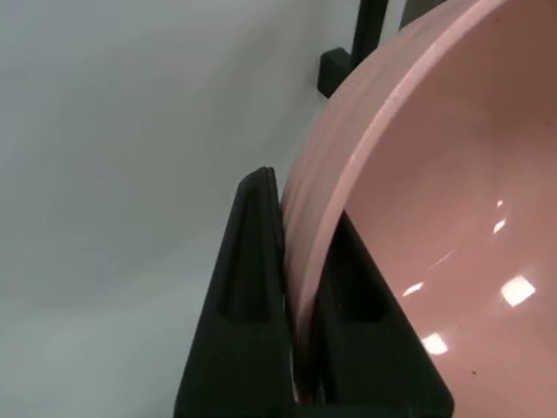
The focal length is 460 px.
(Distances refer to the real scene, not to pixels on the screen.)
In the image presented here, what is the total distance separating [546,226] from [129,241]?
171 millimetres

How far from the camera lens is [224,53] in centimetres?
16.9

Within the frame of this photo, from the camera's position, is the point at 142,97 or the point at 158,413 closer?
the point at 142,97

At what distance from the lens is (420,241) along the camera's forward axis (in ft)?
0.56

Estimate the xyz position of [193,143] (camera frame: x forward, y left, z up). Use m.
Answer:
(0.188, 0.035, 0.026)

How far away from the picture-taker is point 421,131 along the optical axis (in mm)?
151

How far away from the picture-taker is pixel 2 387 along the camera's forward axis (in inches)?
9.51

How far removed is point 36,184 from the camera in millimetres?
162

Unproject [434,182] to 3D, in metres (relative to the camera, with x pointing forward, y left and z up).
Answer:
(0.165, -0.054, 0.009)

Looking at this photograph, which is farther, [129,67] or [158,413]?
[158,413]

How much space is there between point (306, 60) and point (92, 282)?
141 millimetres

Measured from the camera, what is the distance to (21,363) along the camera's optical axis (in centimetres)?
23.5

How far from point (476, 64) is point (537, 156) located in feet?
0.16

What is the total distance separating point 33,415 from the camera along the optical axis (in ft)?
0.92

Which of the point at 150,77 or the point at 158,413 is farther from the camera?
the point at 158,413

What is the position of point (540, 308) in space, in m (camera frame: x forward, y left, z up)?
(0.177, -0.097, -0.037)

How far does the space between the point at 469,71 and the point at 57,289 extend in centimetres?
18.9

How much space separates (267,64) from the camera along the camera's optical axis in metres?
0.18

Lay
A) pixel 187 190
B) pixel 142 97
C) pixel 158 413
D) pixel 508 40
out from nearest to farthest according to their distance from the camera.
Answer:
pixel 508 40
pixel 142 97
pixel 187 190
pixel 158 413

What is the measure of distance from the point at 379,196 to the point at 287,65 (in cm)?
6.9

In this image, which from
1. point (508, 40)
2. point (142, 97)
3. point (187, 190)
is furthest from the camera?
point (187, 190)

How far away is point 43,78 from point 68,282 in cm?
10.5

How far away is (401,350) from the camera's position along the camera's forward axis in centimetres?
7.3
